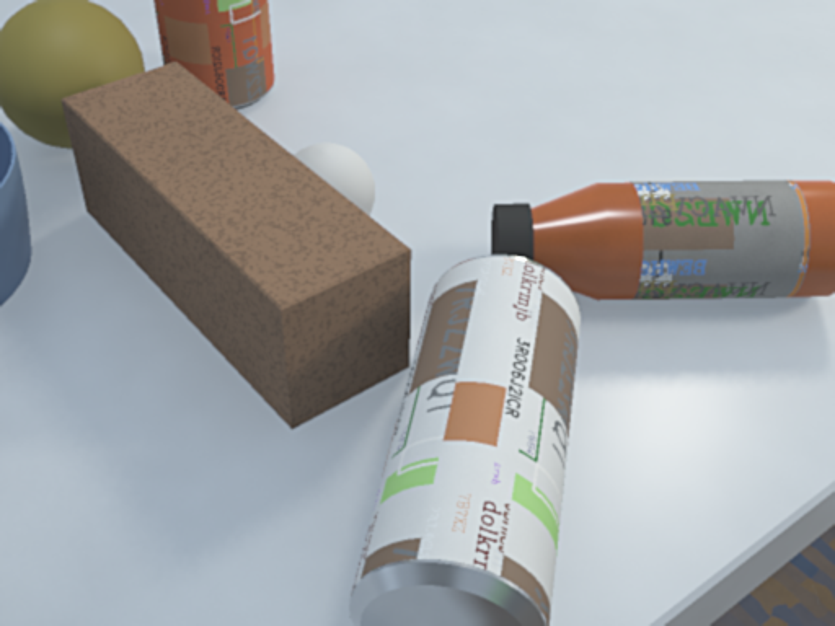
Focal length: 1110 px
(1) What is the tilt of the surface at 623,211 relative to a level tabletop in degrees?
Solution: approximately 23 deg
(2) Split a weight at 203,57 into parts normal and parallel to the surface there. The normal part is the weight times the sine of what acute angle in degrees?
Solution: approximately 0 deg
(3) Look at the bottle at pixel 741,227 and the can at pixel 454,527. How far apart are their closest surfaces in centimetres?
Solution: approximately 2.7 centimetres
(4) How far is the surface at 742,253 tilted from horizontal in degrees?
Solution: approximately 65 deg
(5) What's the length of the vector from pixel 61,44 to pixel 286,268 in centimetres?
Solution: approximately 17.9 centimetres
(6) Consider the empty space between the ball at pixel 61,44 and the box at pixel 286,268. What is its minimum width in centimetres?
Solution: approximately 2.3 centimetres
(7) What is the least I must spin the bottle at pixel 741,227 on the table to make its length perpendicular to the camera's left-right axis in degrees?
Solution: approximately 87 deg
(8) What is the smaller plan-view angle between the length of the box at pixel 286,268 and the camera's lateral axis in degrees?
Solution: approximately 52 deg
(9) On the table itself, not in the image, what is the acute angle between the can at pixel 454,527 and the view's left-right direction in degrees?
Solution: approximately 80 deg
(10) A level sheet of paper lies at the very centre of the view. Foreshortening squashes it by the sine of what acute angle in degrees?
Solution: approximately 41 deg
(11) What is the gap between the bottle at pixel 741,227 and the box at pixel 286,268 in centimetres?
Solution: approximately 4.5 centimetres
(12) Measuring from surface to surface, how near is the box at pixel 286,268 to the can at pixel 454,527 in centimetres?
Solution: approximately 0.5 centimetres
